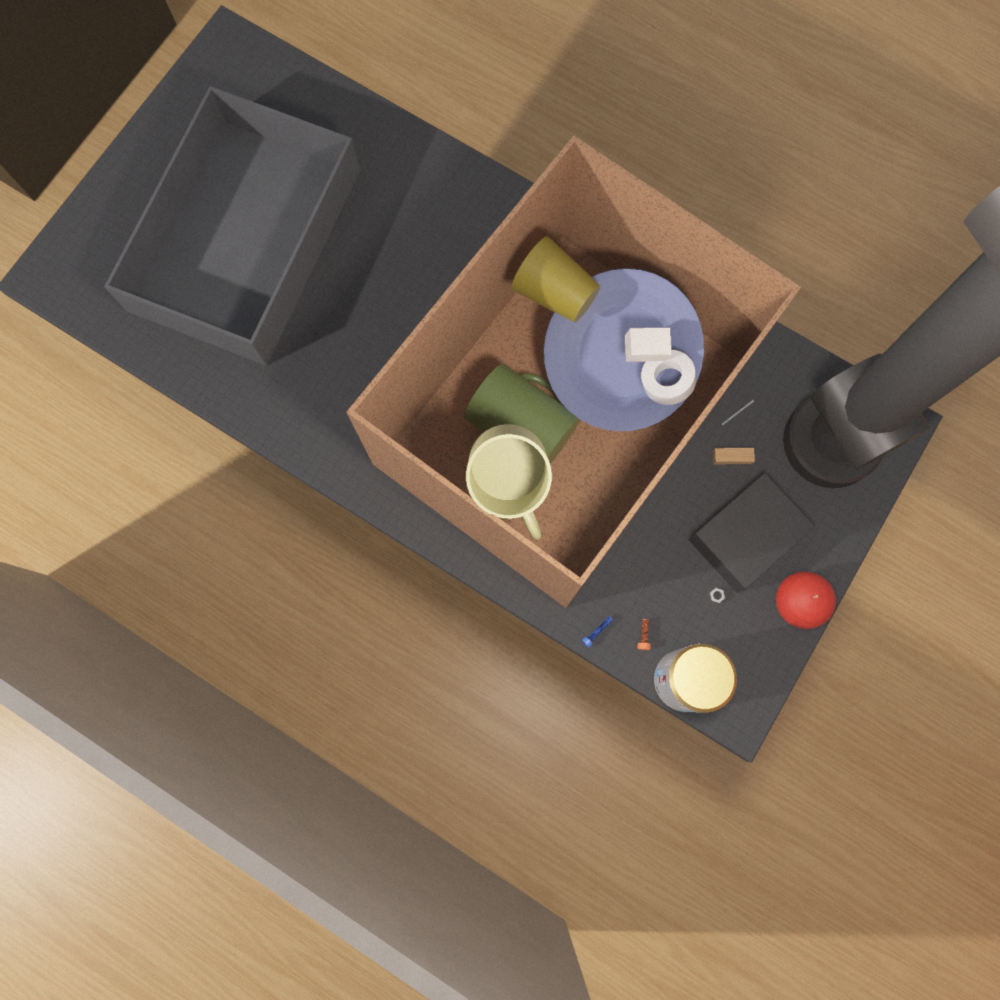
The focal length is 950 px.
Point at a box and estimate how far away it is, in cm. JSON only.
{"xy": [751, 533], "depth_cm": 113.5}
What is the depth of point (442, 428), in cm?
120.5
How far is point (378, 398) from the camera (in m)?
1.026
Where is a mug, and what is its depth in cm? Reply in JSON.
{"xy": [522, 408], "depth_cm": 112.3}
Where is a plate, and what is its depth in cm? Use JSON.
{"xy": [601, 352], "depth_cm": 114.1}
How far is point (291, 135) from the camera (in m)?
1.256
